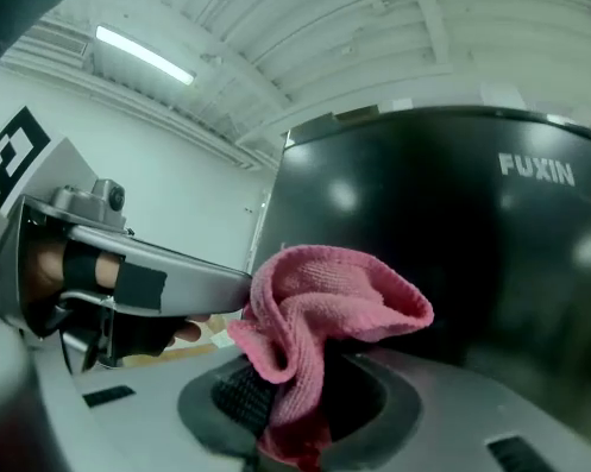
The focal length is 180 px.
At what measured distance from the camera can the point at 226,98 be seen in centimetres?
205.9

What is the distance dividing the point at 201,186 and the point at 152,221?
1.00m

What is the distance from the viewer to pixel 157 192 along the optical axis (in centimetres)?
238.2

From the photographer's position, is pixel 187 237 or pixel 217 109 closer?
pixel 217 109

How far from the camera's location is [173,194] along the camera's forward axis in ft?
8.42

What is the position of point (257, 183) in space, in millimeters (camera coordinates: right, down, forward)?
(-807, -1117, 3732)

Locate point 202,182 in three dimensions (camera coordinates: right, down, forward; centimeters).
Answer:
(-161.3, -94.8, 290.8)

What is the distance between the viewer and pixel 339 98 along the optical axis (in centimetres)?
152.6

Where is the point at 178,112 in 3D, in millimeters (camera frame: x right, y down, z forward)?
(-1916, -2068, 2378)

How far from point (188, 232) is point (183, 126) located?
168.2 centimetres

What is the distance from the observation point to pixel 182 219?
8.938 ft

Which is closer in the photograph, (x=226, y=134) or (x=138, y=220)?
(x=138, y=220)

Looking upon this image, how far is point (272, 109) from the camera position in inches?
85.89

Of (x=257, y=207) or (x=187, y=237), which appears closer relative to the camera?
(x=187, y=237)

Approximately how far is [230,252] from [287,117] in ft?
8.53

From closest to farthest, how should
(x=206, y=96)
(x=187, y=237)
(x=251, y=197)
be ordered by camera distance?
1. (x=206, y=96)
2. (x=187, y=237)
3. (x=251, y=197)

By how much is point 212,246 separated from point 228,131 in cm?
207.4

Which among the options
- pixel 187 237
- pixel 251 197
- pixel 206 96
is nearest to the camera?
pixel 206 96

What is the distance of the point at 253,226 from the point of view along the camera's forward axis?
380.2 cm

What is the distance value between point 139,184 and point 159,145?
0.69 metres

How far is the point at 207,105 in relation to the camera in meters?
2.22

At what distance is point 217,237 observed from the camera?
10.573 ft

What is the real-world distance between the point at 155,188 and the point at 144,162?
0.44m
